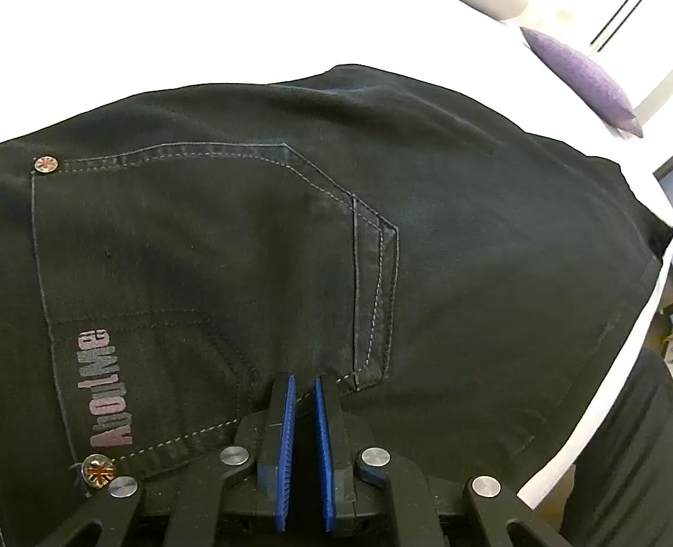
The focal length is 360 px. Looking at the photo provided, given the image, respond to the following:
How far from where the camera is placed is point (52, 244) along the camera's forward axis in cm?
10.0

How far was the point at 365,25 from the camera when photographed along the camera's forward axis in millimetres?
364

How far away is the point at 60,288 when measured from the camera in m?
0.098

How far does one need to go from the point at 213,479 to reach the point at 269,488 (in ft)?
0.042

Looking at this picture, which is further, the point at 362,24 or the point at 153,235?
the point at 362,24

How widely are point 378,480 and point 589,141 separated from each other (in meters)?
0.718

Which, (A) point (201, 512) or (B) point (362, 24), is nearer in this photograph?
(A) point (201, 512)

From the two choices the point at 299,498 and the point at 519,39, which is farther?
the point at 519,39

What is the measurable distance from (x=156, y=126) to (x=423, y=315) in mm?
151

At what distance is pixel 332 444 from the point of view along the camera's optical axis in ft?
0.277

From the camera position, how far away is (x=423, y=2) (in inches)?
22.31

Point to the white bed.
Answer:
[197, 27]

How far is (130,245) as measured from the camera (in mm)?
114

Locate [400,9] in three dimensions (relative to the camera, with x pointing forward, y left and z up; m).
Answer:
(0.467, -0.114, 0.436)

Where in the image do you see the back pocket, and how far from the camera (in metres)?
(209, 270), 0.126 metres

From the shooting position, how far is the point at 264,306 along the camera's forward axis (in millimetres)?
132

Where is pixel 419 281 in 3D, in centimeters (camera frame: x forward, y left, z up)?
(16.4, -3.9, -0.3)

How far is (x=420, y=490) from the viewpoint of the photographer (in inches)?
2.57

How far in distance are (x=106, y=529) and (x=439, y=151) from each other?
232 mm
